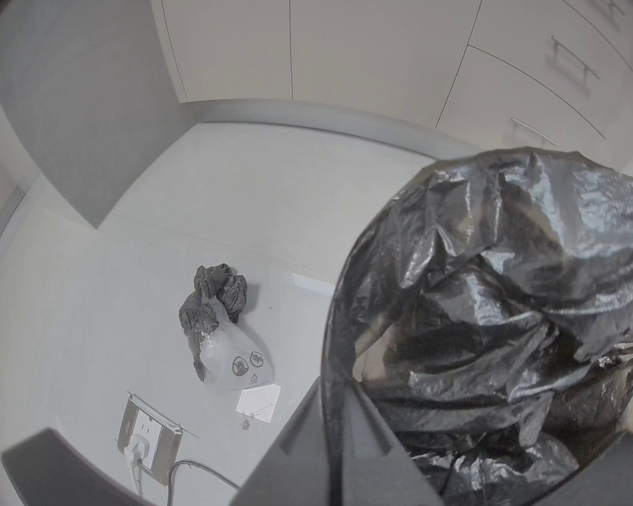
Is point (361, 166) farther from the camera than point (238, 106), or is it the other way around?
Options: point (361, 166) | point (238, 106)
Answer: point (238, 106)
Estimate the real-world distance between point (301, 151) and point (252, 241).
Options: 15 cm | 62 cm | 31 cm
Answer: 31 cm
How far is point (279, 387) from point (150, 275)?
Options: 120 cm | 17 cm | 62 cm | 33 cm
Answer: 33 cm
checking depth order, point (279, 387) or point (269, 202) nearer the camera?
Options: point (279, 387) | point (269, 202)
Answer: point (279, 387)
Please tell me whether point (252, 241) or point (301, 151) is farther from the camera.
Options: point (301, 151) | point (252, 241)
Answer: point (301, 151)
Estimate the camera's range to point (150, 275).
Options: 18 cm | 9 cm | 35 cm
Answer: 35 cm
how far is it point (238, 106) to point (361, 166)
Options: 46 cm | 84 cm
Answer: 46 cm
